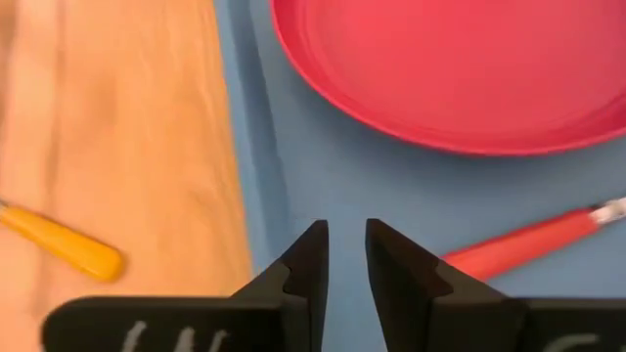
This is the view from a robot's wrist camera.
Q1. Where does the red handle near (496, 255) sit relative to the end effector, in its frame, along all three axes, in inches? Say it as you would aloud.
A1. right by three inches / down by one inch / forward by one inch

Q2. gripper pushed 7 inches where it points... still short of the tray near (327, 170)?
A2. no

